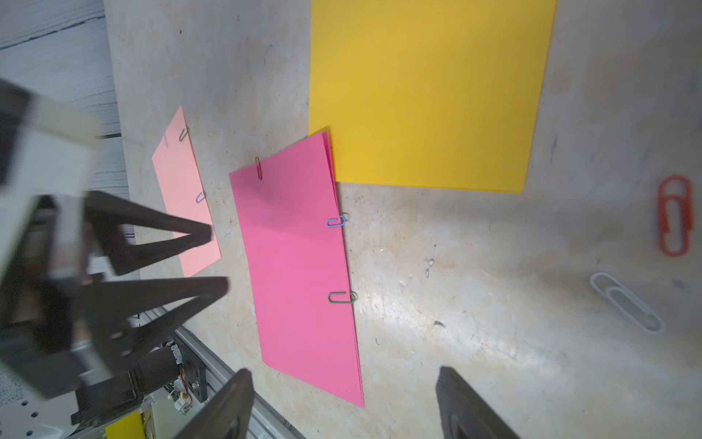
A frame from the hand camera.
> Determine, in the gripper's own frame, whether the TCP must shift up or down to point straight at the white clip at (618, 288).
It's up.
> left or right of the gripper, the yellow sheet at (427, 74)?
Right, no doubt.
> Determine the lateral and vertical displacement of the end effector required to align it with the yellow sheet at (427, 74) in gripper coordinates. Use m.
Move 0.044 meters right and 0.101 meters up.
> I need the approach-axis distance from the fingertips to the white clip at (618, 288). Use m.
Something like 0.021 meters.
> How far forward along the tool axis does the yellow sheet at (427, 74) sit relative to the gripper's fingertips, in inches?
Around 3.8 inches forward.
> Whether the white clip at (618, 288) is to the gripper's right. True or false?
true
